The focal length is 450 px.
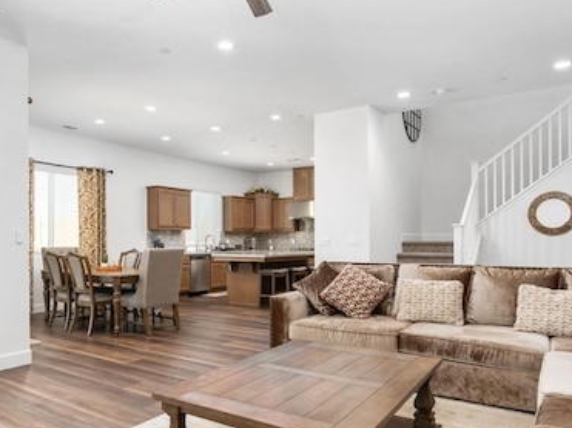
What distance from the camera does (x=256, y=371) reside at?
7.45ft

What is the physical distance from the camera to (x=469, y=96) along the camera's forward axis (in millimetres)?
5906

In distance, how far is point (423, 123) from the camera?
8.78m

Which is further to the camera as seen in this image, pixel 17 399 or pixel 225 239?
pixel 225 239

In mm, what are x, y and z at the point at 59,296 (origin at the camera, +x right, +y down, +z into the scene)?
(-2932, 1072, 5645)

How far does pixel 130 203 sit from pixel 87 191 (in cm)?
96

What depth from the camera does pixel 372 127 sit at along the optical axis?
6.15 m

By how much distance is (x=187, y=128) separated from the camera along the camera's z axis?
23.4 ft

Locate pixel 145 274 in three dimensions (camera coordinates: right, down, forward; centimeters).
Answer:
(-164, 72, 515)

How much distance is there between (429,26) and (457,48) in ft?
1.95

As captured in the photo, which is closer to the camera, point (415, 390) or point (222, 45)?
point (415, 390)

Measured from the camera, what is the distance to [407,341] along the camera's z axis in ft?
10.9

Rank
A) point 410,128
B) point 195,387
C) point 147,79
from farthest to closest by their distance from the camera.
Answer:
point 410,128, point 147,79, point 195,387

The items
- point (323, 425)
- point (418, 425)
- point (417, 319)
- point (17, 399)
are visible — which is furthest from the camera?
point (417, 319)

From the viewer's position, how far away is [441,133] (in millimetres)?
8667

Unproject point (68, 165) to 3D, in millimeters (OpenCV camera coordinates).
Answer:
(-3570, -777, 7329)

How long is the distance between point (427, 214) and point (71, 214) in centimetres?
632

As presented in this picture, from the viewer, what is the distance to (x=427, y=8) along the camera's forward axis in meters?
3.63

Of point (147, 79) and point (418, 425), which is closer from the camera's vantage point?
point (418, 425)

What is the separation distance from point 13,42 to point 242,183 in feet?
25.2

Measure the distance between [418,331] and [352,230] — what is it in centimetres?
276

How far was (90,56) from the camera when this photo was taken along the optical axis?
14.3ft

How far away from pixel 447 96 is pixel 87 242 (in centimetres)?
585
